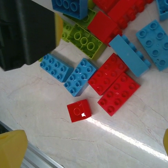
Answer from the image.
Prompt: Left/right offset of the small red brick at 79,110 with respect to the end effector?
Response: 2.4 centimeters to the left

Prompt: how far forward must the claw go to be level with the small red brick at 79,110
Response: around 12.1 centimeters

